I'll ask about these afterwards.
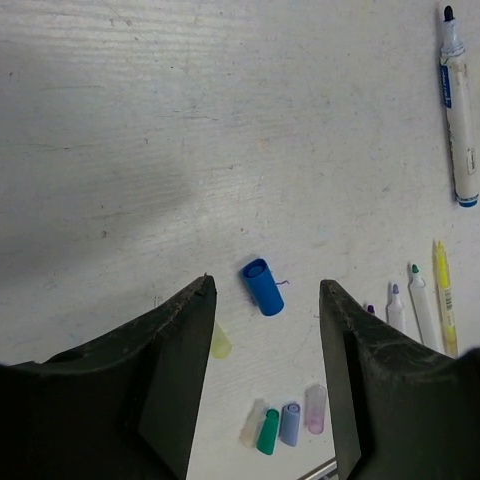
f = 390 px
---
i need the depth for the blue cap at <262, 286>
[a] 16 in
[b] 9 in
b

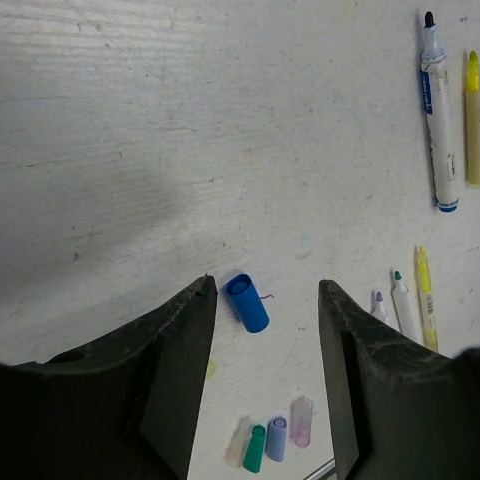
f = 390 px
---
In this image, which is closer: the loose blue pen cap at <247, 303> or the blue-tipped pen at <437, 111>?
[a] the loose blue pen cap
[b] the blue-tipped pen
a

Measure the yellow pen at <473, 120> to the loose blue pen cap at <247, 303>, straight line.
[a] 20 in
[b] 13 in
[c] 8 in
c

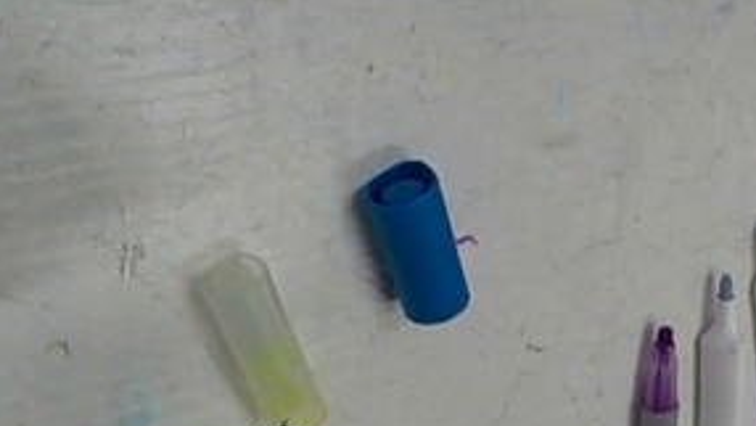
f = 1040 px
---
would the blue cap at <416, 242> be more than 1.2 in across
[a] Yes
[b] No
b

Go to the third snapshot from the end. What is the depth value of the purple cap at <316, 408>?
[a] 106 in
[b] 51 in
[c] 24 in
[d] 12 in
d

